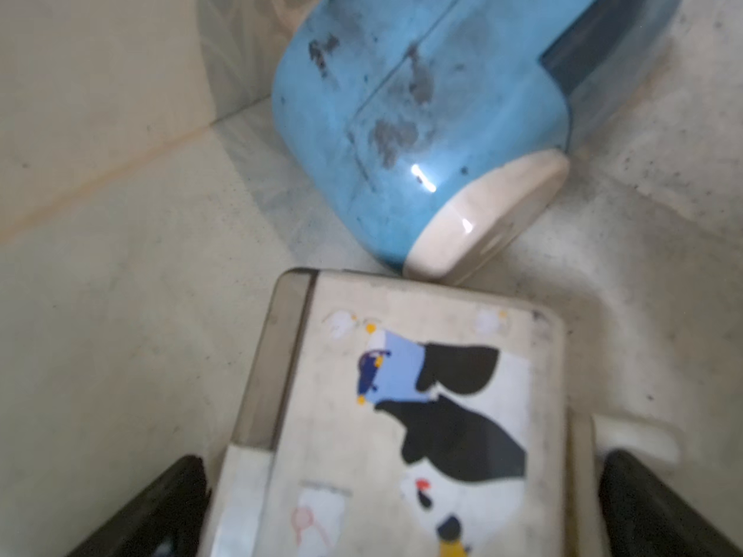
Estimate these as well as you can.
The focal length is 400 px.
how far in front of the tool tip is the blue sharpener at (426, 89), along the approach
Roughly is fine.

~2 cm

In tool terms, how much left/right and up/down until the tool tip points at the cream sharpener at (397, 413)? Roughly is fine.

Left: 0 cm, up: 3 cm

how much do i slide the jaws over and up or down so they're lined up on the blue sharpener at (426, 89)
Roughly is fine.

Right: 1 cm, up: 8 cm

